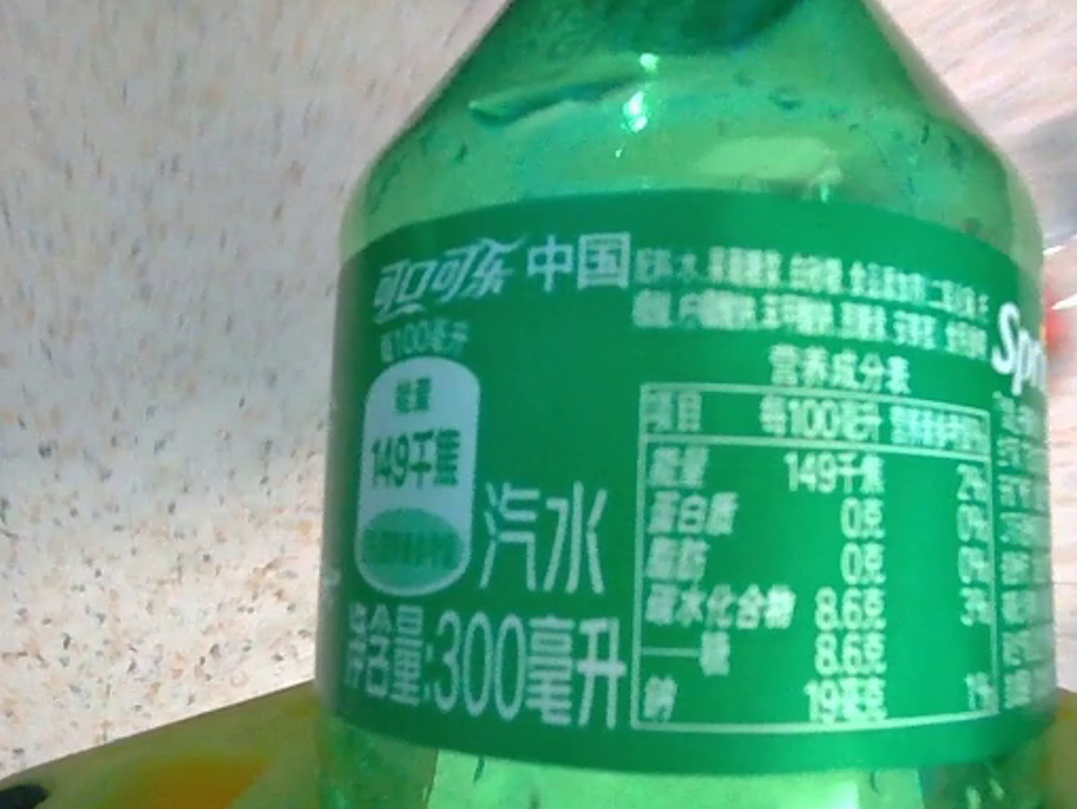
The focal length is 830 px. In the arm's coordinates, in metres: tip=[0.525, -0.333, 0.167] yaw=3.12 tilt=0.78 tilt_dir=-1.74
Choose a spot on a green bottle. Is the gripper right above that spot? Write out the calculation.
Green bottle: at (688, 591)
Going straight down, the gripper lands at: (673, 708)
Error right in the image ≈ -0.004 m
Error up in the image ≈ 0.010 m
Image right, in the arm's axes = (cos(yaw), sin(yaw)) = (cos(3.12), sin(3.12)) = (-1.000, 0.022)
Image up, in the arm's axes = (-sin(yaw), cos(yaw)) = (-0.022, -1.000)
Move = error right × image right + error up × image up = -0.004 × (-1.000, 0.022) + 0.010 × (-0.022, -1.000) = (0.004, -0.010) m
Target = tip + move = (0.525, -0.333) + (0.004, -0.010) = (0.529, -0.343) m
Distance to move = √(0.004² + (-0.010)²) = 0.011 m
Lined up (within 0.02 m)? 0.011 < 0.02, so yes
